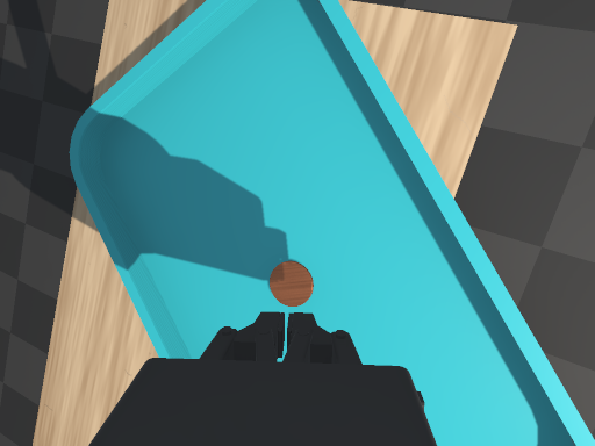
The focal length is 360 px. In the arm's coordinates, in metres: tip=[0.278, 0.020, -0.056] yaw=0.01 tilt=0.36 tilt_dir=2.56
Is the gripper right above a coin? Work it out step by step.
Coin: pixel (291, 283)
Going straight down, the gripper lands at: (309, 303)
Offset right in the image ≈ -0.011 m
Offset up in the image ≈ 0.011 m
Image right, in the arm's axes = (cos(yaw), sin(yaw)) = (cos(0.01), sin(0.01)) = (1.000, 0.010)
Image up, in the arm's axes = (-sin(yaw), cos(yaw)) = (-0.010, 1.000)
Move = offset right × image right + offset up × image up = -0.011 × (1.000, 0.010) + 0.011 × (-0.010, 1.000) = (-0.011, 0.011) m
Target = tip + move = (0.278, 0.020) + (-0.011, 0.011) = (0.267, 0.031) m
Distance to move = √((-0.011)² + 0.011²) = 0.016 m
Lined up (within 0.02 m)? 0.016 < 0.02, so yes
